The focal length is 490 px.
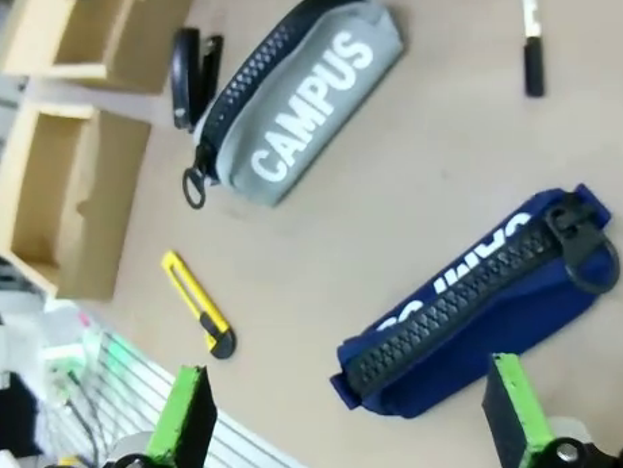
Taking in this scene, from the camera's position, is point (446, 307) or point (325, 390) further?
point (325, 390)

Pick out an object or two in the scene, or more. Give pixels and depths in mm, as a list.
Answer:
- navy pouch (481,298): 271 mm

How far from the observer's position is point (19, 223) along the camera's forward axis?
0.65m

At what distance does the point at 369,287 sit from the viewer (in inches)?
16.34

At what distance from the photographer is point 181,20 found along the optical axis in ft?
1.94

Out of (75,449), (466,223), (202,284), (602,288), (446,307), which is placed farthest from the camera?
(75,449)

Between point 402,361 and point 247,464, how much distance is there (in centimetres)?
44.6

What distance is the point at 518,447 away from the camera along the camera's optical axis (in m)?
0.10

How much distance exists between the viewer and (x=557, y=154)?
0.34 metres

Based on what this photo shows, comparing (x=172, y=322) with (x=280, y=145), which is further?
(x=172, y=322)

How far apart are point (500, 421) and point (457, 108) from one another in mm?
318

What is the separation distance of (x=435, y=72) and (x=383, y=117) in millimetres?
61

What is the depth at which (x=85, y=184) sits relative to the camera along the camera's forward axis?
55.2 cm

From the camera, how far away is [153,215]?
0.59 m

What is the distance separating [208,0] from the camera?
0.58 meters

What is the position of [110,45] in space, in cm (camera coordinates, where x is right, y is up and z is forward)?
(-32.1, 30.2, 70.3)

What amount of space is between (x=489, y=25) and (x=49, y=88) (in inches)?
31.10

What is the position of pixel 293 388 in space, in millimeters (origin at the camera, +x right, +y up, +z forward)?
(-17, -145, 447)
